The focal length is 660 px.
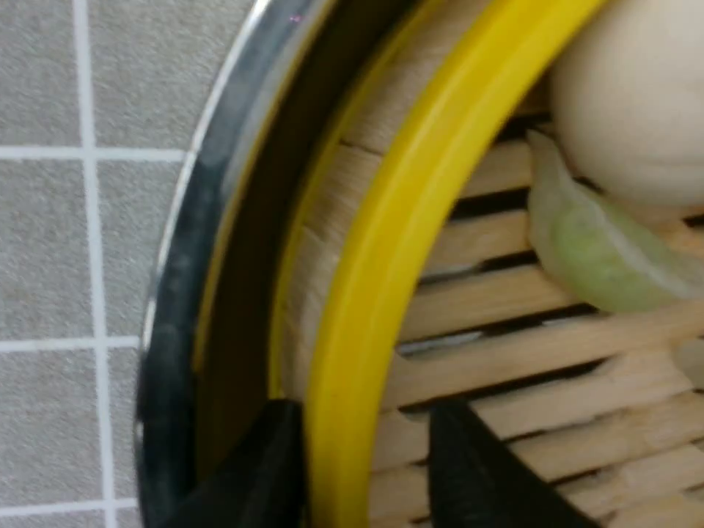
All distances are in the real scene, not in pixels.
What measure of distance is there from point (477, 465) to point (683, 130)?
78 mm

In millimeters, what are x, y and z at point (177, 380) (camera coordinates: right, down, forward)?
(-27, 18, 102)

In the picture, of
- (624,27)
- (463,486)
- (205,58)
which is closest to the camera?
(463,486)

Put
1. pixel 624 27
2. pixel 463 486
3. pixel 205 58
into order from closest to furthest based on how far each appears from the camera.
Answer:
pixel 463 486 < pixel 624 27 < pixel 205 58

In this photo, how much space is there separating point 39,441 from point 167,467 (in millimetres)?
80

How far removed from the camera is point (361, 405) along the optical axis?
0.301 ft

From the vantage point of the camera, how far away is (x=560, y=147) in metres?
0.135

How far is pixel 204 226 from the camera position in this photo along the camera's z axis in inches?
3.85

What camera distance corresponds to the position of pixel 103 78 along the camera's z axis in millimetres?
145

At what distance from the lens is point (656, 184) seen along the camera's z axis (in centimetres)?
13.4

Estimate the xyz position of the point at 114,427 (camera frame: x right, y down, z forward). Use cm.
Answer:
(-6.1, 4.2, 17.1)

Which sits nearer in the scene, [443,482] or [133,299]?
[443,482]

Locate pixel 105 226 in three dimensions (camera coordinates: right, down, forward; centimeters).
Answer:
(-5.7, -0.9, 15.5)

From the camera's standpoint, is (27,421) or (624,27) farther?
(27,421)

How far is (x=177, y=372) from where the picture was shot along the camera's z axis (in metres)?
0.101

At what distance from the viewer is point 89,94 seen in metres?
0.145

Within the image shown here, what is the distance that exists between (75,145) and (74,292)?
0.114 ft

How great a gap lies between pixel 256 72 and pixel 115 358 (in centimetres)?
9.7

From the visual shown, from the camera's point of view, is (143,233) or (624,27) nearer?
(624,27)

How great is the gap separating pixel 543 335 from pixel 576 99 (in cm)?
5.3

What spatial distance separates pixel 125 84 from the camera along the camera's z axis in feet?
0.479

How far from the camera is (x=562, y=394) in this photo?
6.06 inches

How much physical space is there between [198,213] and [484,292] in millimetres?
69
